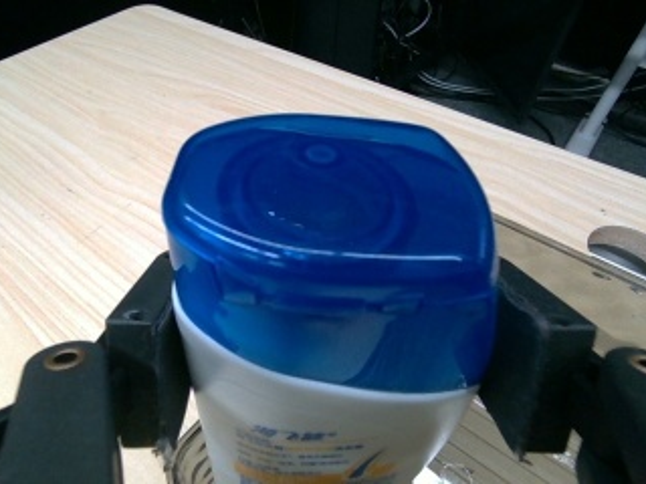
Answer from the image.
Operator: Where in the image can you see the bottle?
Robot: 332,293
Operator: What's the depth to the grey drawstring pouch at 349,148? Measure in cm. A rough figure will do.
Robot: I can't spot any grey drawstring pouch.
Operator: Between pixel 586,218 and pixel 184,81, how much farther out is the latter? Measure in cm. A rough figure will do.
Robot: Around 9 centimetres deeper.
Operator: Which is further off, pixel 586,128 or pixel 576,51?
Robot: Pixel 576,51 is deeper.
